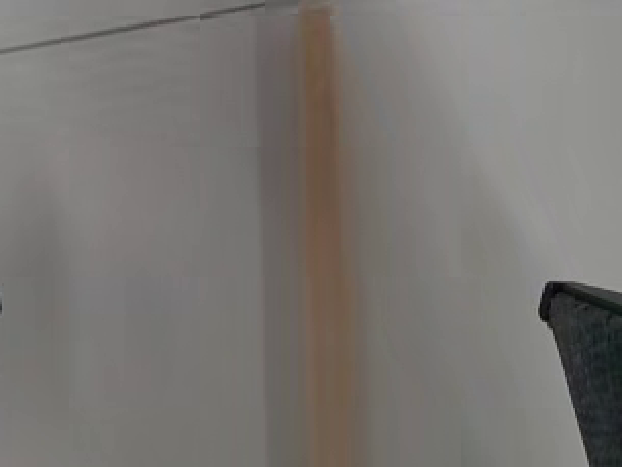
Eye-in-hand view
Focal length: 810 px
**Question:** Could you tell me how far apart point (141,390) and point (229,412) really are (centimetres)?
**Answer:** 1.5

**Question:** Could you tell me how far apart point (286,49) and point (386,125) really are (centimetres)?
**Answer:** 2.4

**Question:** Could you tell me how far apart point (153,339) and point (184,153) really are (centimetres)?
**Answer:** 3.5

